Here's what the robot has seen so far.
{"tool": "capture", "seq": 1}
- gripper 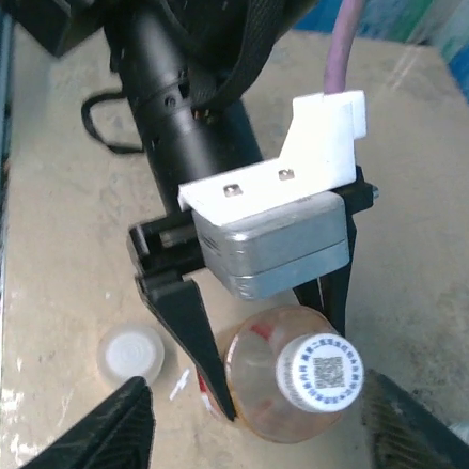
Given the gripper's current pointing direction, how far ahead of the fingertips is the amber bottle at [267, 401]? 6.5 cm
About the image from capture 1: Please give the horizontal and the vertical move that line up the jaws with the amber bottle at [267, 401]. 0.5 cm to the right and 7.1 cm down
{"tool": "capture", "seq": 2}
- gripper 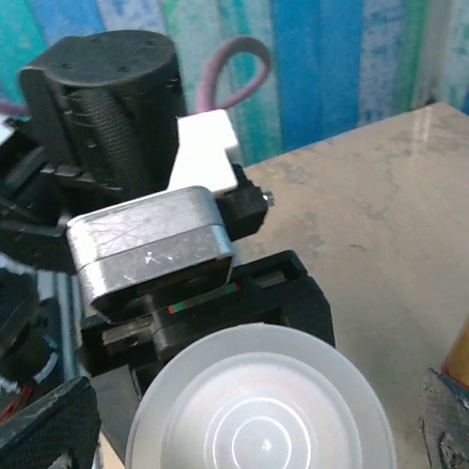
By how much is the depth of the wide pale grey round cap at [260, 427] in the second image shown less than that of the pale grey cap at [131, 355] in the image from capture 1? 26.8 cm
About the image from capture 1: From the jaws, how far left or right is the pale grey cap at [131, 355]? 10.9 cm to the left
